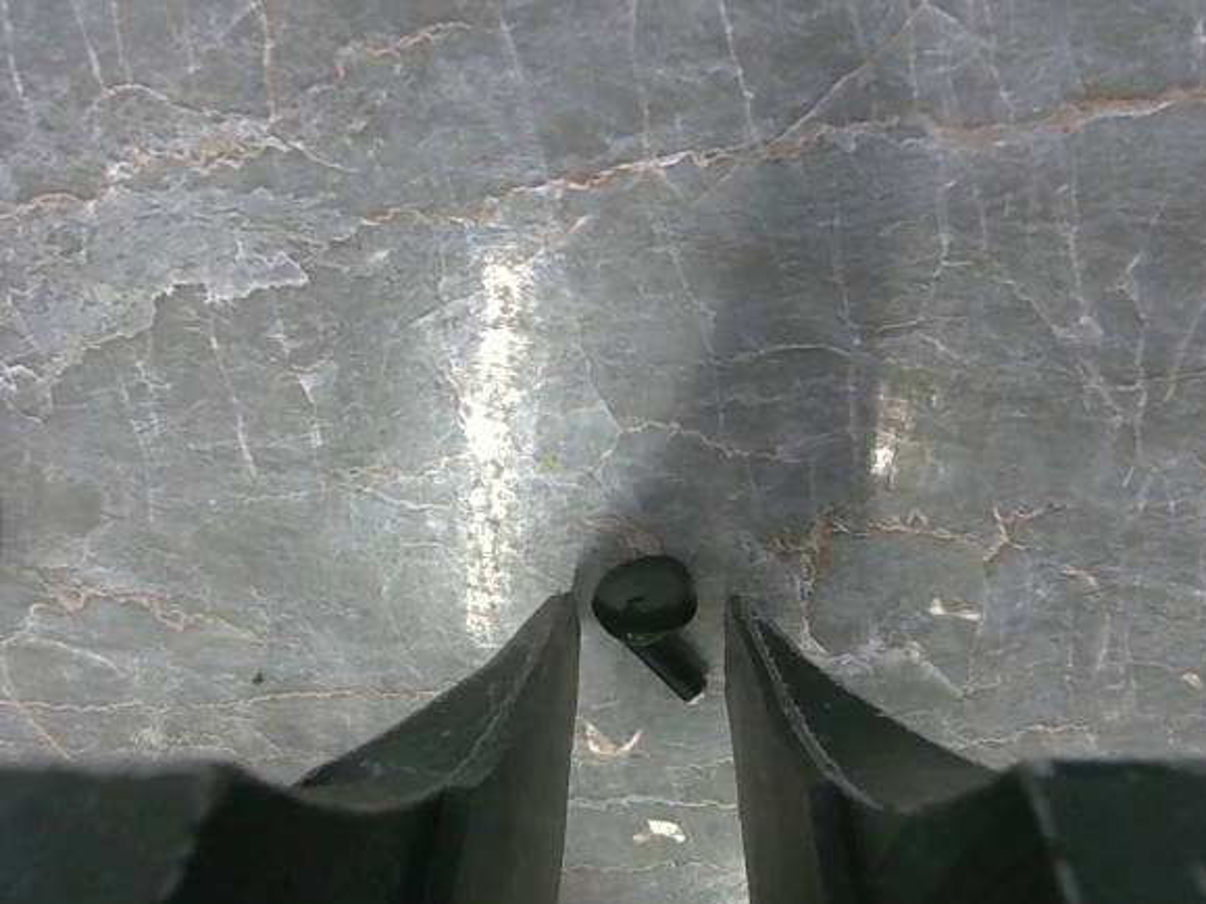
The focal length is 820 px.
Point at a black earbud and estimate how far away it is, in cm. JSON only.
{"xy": [646, 603], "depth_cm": 14.3}
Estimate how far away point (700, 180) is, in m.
0.127
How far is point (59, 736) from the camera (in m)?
0.185
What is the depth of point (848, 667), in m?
0.153
